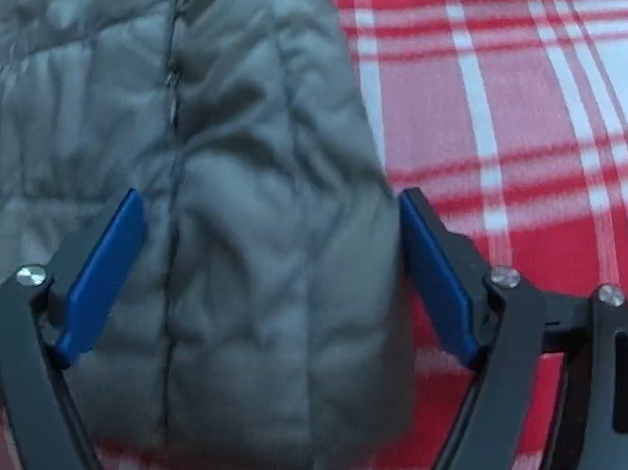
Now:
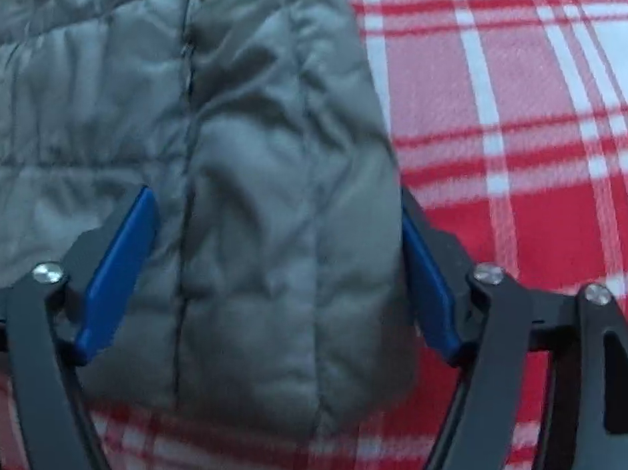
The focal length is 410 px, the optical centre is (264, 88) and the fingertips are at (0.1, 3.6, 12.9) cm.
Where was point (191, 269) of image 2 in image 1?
[177, 311]
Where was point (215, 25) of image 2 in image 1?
[201, 55]
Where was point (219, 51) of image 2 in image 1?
[205, 83]
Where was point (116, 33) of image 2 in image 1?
[100, 58]
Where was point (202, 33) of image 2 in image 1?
[188, 62]
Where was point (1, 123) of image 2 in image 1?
out of view
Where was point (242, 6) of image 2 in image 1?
[229, 34]
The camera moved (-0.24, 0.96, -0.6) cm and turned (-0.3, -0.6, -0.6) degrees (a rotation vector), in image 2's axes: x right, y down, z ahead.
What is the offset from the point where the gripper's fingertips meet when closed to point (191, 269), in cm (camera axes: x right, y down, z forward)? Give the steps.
In image 1: (177, 311)
Lens distortion: too large to triangulate
Depth by eye ~ 10.0 cm
Right of the camera ~ -1.9 cm
Down from the camera ~ 4.8 cm
From the fingertips = (right, down, depth) - fingertips = (-1.9, 4.8, 10.0) - (0.1, 3.6, 12.9) = (-2.0, 1.2, -2.9) cm
Between the fingers? maybe
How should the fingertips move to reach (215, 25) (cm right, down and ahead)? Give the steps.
In image 1: (201, 55)
Lens distortion: small
Without the rotation = (201, 55) rotated by (0.3, 0.6, 0.6) degrees = (206, 52)
Parallax in y = 52 - 25 = 27 px
Pixels from centre = 52 - 88 = -36 px
Depth = (focal length * move down - pixels from centre * move ahead) / parallax = (410 * 0.96 - (-36) * (-0.6)) / 27 = (393.6 - 21.6) / 27 = 372 / 27 = 13.8 cm
Right of the camera = (x - centre x) * depth / focal length = (215 - 264) * 13.8 / 410 = -1.6 cm
Down from the camera = (y - centre y) * depth / focal length = (25 - 88) * 13.8 / 410 = -2.1 cm
From the fingertips = (right, down, depth) - fingertips = (-1.6, -2.1, 13.8) - (0.1, 3.6, 12.9) = (-1.7, -5.7, 0.9) cm
Between the fingers? no
